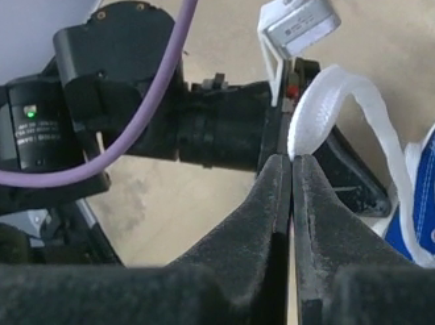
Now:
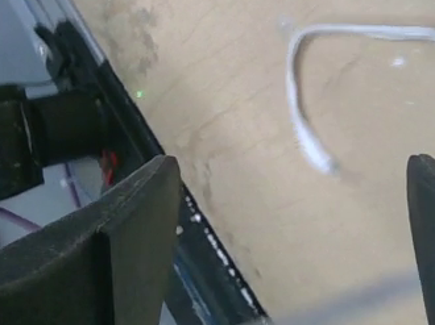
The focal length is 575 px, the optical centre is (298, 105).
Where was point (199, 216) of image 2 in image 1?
out of view
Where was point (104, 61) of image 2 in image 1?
[94, 224]
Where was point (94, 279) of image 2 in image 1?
on the gripper
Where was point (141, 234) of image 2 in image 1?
on the gripper
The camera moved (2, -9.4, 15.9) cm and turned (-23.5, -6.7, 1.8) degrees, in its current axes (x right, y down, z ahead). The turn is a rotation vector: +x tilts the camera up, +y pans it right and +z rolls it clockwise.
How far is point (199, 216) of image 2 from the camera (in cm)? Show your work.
Match in image 1: out of view, so can't triangulate
Depth by eye ≈ 46.2 cm
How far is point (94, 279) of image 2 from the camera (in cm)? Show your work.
Match in image 1: it moves with the camera, so can't triangulate
Depth by eye ≈ 8.4 cm
